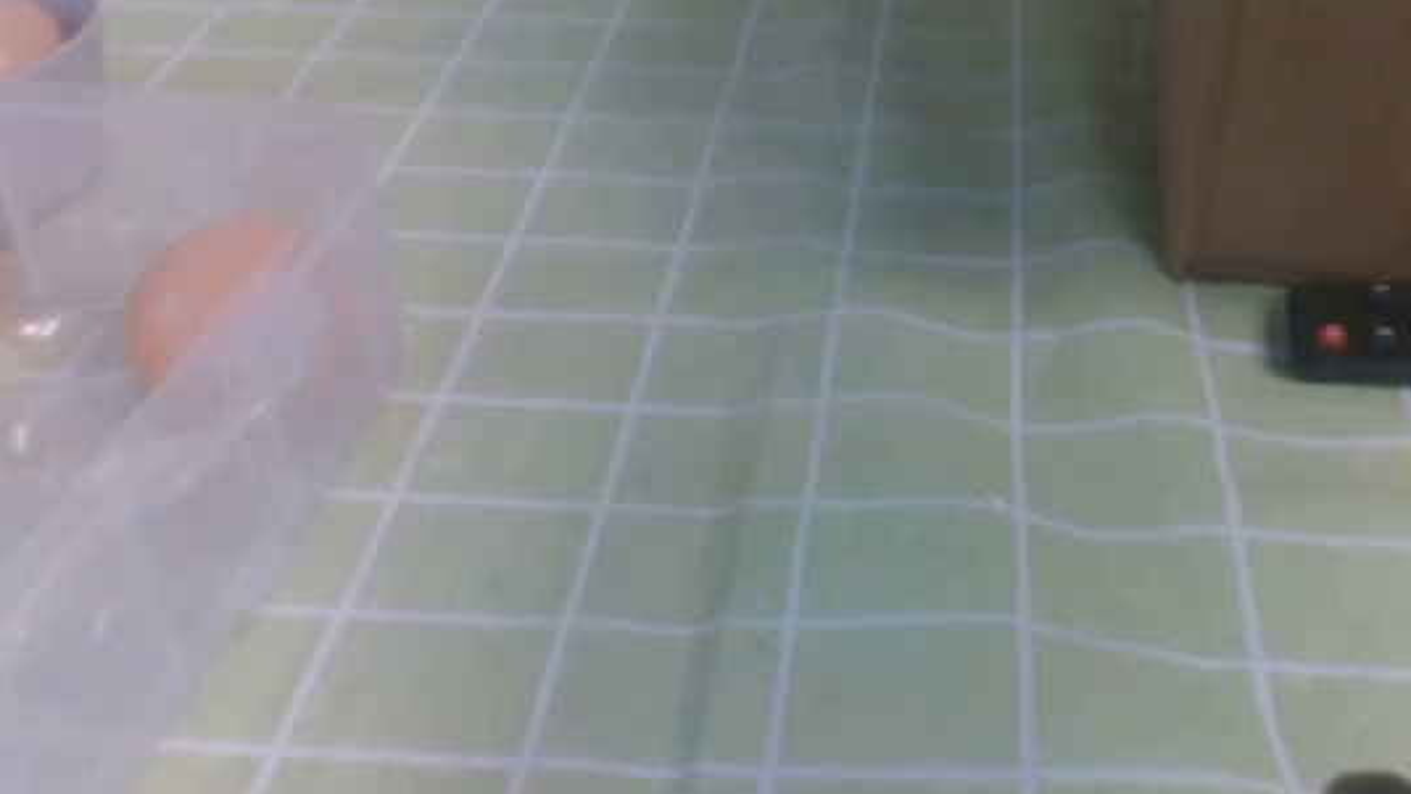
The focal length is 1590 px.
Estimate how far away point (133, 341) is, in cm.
36.0
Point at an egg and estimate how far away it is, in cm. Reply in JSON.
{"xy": [188, 288], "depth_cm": 35.3}
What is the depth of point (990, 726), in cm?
30.4
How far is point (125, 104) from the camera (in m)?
0.372
